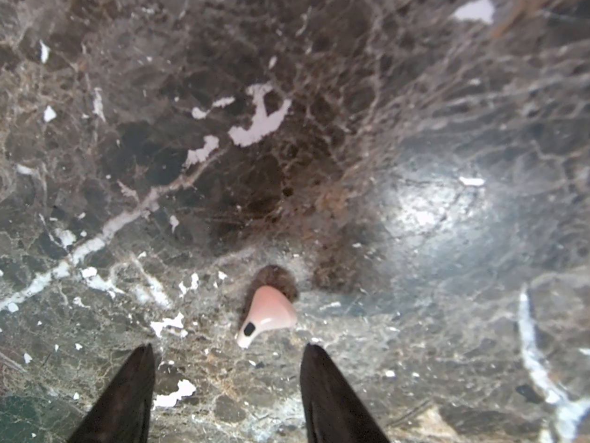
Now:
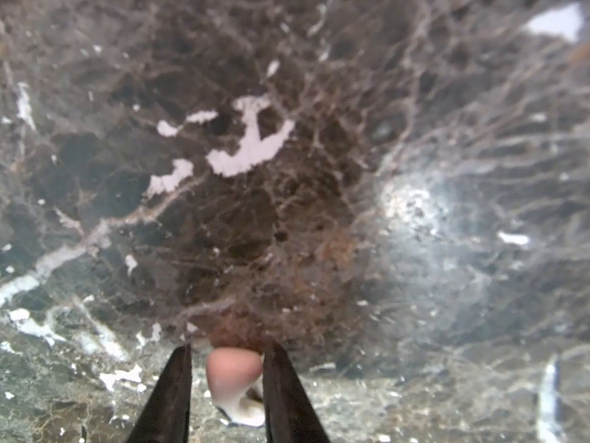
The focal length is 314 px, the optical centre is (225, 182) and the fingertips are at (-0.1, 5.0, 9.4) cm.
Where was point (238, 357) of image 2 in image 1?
[260, 300]
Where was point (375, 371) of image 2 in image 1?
[374, 307]
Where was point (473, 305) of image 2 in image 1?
[448, 242]
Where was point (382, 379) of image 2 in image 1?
[381, 314]
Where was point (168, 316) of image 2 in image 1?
[204, 266]
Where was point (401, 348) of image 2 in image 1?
[393, 285]
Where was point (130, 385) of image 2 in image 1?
[174, 331]
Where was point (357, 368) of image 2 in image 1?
[359, 305]
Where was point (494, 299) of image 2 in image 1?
[464, 235]
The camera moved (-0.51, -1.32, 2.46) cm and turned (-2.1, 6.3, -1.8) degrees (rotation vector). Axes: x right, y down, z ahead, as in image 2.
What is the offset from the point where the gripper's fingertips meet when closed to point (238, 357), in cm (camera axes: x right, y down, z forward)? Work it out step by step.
Same point in image 1: (260, 300)
Lens distortion: small
With the camera's turn undone = (260, 300) rotated by (2.1, -6.3, 1.8) degrees = (222, 287)
Shift in y = 287 - 357 = -70 px
Pixels from centre = 287 - 182 = 105 px
Depth = (focal length · move down - pixels from centre · move ahead) / shift = (314 · (-1.32) - 105 · 2.46) / (-70) = (-414.48 - 258.3) / (-70) = -672.78 / (-70) = 9.6 cm
Right of the camera ≈ 0.4 cm
Down from the camera ≈ 5.0 cm
From the fingertips = (right, down, depth) - fingertips = (0.4, 5.0, 9.6) - (-0.1, 5.0, 9.4) = (0.5, 0.0, 0.2) cm
Would closing now pinch that exact spot? yes
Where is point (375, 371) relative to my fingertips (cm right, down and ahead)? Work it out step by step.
Same point in image 1: (374, 307)
Lens distortion: small
With the camera's turn undone = (374, 307) rotated by (2.1, -6.3, 1.8) degrees = (328, 293)
Shift in y = 293 - 371 = -78 px
Pixels from centre = 293 - 182 = 111 px
Depth = (focal length · move down - pixels from centre · move ahead) / shift = (314 · (-1.32) - 111 · 2.46) / (-78) = (-414.48 - 273.06) / (-78) = -687.54 / (-78) = 8.8 cm
Right of the camera ≈ 4.2 cm
Down from the camera ≈ 5.0 cm
From the fingertips = (right, down, depth) - fingertips = (4.2, 5.0, 8.8) - (-0.1, 5.0, 9.4) = (4.3, 0.0, -0.6) cm
Would closing now pinch that exact spot? maybe
